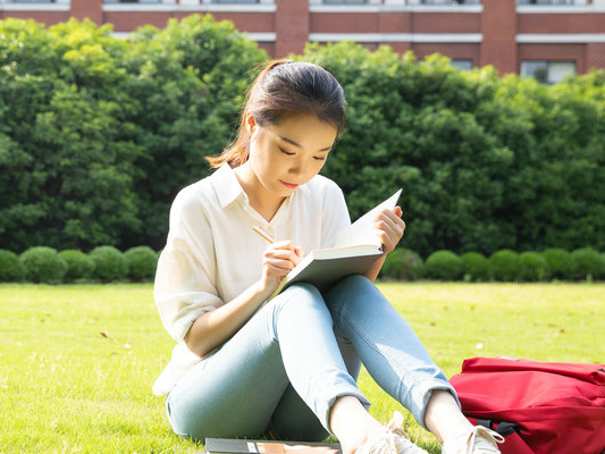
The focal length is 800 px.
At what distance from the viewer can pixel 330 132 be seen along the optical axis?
107 inches

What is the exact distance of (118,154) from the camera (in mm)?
15750

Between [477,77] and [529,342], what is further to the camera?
[477,77]

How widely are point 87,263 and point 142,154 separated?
3.06 meters

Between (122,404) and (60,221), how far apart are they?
494 inches

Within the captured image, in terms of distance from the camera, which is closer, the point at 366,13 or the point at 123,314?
the point at 123,314

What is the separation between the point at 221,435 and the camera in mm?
2835

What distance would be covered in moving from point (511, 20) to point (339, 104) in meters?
21.9

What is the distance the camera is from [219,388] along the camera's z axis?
103 inches

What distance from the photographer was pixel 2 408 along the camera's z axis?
3.58 metres

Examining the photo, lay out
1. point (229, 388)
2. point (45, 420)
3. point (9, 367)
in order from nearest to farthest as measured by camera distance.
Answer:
point (229, 388)
point (45, 420)
point (9, 367)

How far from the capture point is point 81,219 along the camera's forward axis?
15170 mm

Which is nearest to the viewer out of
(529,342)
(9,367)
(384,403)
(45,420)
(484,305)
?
(45,420)

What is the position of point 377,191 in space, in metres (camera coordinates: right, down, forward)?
(1.53, -0.73, 16.39)

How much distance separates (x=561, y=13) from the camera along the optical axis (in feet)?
76.1

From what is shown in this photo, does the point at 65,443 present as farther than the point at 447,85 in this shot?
No

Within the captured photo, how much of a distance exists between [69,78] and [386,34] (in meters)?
10.5

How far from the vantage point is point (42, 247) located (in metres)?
13.6

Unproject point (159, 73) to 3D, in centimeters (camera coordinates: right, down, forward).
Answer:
(-293, -316, 1637)

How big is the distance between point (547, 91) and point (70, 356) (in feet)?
50.4

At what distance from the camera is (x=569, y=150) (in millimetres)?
17685

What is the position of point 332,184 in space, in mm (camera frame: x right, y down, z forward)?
(119, -172, 3229)

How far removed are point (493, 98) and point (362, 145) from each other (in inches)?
128
